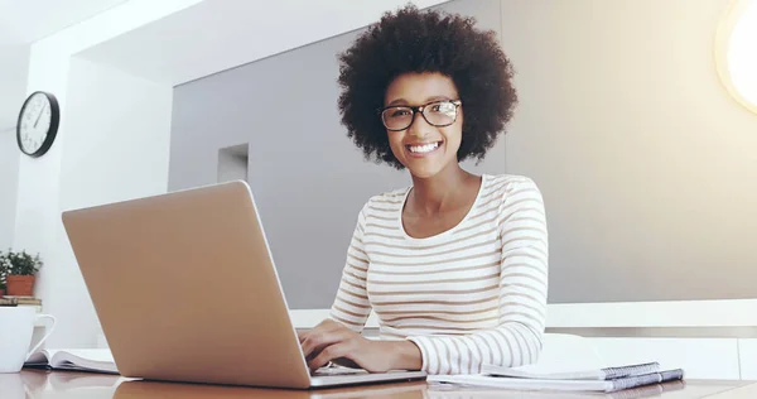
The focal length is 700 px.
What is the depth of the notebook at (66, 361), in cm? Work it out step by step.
Edges: (24, 362), (118, 370)
True size ≈ 13.6 cm
Size in the image = √((118 − 24)² + (370 − 362)²) = 94 px
Distance from the camera = focal length × true size / size in the image = 700 × 13.6 / 94 = 101.3 cm
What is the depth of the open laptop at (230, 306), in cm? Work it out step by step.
Edges: (62, 215), (423, 376)
True size ≈ 41.0 cm
Size in the image = √((423 − 62)² + (376 − 215)²) = 395 px
Distance from the camera = focal length × true size / size in the image = 700 × 41.0 / 395 = 72.7 cm
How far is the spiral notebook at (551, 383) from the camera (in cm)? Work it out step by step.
Edges: (443, 384), (683, 370)
True size ≈ 25.0 cm
Size in the image = √((683 − 443)² + (384 − 370)²) = 240 px
Distance from the camera = focal length × true size / size in the image = 700 × 25.0 / 240 = 72.9 cm
